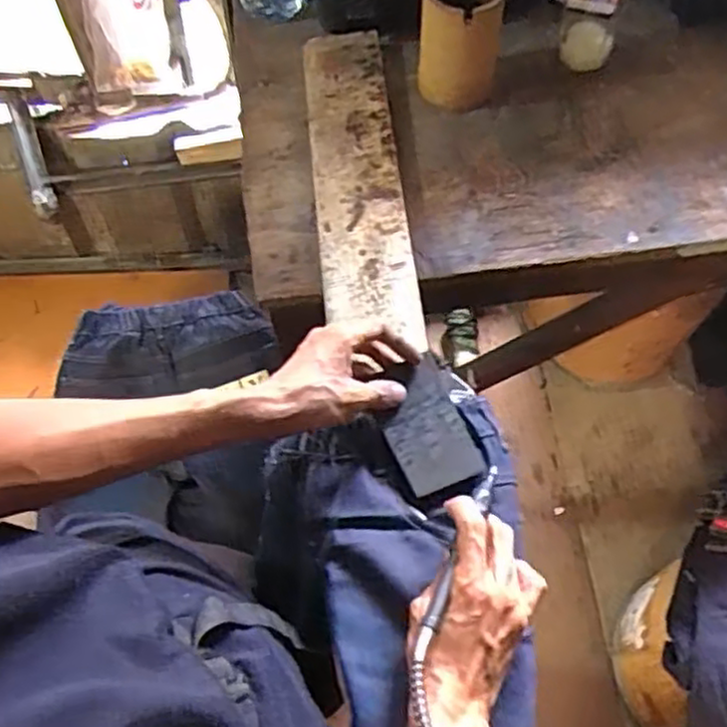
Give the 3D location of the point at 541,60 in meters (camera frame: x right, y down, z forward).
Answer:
(0.228, -0.389, 0.934)

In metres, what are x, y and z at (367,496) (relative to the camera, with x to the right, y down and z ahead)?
(0.004, 0.113, 0.617)

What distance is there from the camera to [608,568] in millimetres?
1523

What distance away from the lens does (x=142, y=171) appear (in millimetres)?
1605

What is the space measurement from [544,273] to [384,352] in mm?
259

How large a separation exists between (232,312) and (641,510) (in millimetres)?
973

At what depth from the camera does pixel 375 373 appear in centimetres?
64.0

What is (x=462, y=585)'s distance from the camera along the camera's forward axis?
0.526m

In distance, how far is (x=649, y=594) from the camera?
132.1 centimetres

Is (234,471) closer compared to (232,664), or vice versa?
(232,664)

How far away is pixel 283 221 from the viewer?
84.9 centimetres

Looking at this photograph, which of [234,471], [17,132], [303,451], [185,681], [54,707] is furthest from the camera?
[17,132]

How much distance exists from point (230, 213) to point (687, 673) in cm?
131.3

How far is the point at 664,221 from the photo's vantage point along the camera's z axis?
0.825 metres

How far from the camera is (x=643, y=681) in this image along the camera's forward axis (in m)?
1.243

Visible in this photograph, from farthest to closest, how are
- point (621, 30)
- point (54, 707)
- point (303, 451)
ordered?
point (621, 30), point (303, 451), point (54, 707)

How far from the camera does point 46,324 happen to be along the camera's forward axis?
1.996 m

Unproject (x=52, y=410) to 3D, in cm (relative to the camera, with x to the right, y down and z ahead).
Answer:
(-20.8, 3.2, 48.7)

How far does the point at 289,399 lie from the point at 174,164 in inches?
46.13

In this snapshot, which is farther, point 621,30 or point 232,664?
point 621,30

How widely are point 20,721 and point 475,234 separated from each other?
2.129ft

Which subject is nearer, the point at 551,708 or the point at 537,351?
the point at 537,351

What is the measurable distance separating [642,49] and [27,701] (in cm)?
97.4
